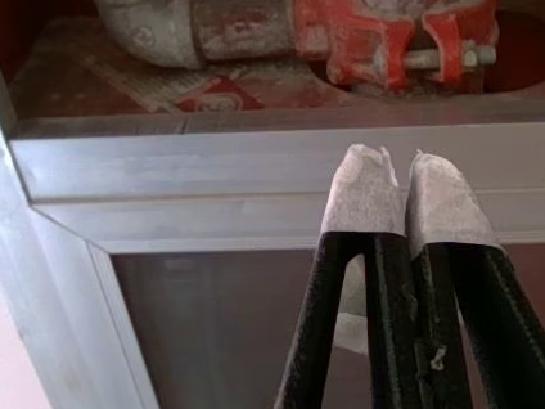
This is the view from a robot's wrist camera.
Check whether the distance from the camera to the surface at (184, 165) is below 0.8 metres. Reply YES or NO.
YES.
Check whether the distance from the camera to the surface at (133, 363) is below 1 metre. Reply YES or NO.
YES.
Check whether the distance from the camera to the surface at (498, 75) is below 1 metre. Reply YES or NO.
YES.
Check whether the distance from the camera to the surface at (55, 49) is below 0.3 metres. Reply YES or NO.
NO.
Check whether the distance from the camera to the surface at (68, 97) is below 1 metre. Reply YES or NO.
YES.
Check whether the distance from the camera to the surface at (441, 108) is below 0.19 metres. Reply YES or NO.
NO.
